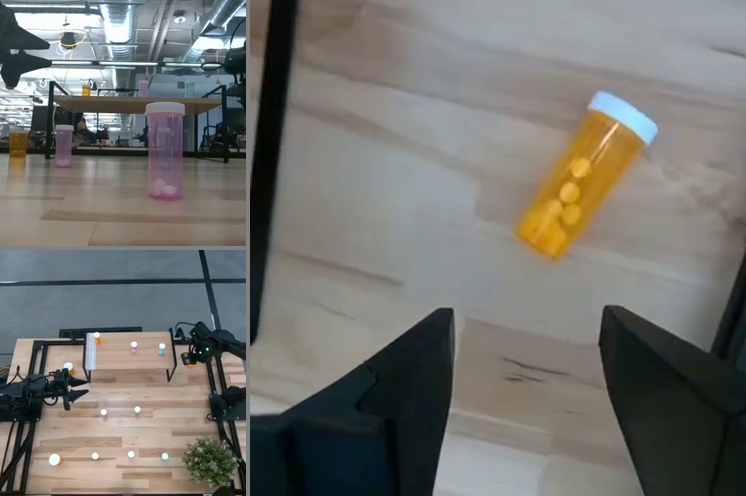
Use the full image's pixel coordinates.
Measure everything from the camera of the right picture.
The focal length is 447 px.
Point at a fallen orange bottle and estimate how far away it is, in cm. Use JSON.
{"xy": [582, 175], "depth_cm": 16.8}
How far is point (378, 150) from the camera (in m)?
0.184
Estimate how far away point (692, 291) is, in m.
0.186
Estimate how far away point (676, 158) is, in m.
0.178
